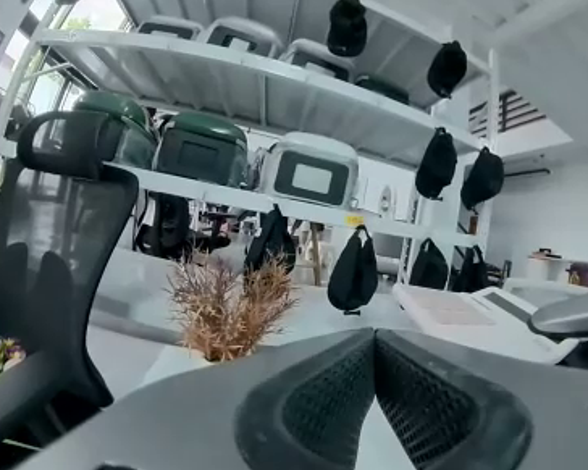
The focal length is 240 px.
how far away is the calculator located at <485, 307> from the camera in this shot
198 millimetres
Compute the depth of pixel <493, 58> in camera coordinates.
756 millimetres
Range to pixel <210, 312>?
347 millimetres
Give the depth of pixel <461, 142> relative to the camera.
782 millimetres
